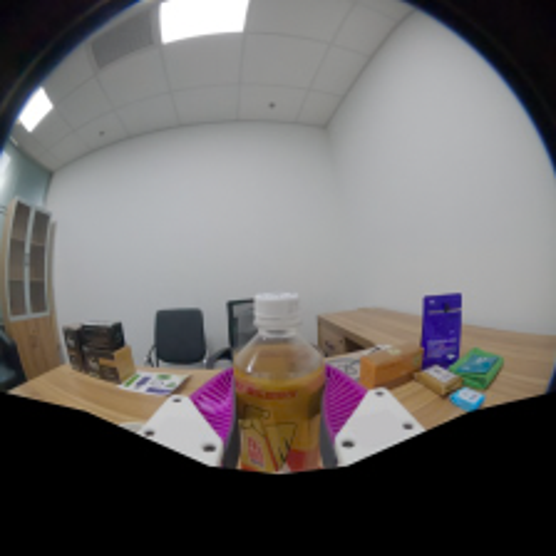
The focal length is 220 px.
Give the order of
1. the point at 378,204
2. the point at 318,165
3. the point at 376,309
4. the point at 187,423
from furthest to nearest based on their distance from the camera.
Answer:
the point at 318,165 > the point at 376,309 > the point at 378,204 > the point at 187,423

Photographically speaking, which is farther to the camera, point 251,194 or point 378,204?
point 251,194

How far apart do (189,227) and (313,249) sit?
40.05 inches

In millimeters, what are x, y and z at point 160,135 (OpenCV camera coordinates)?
(-1143, -1356, 1492)

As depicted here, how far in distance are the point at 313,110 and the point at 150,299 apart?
85.83 inches

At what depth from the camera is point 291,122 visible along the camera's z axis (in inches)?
68.82

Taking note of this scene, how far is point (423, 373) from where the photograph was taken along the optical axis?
36.3 cm

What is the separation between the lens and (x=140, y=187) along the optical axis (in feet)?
4.82

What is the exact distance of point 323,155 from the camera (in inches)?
71.25

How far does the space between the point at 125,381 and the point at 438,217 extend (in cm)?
139.5

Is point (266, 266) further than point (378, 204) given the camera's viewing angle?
Yes

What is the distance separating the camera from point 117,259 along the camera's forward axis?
1.43 m

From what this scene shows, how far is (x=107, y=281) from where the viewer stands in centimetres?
140.5

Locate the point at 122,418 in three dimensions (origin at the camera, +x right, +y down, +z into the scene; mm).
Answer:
(-312, 282, 264)

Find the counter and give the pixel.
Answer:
(100, 390)

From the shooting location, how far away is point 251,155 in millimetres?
1670

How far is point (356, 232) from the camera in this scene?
1.63 m

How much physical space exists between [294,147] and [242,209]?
79.7 cm
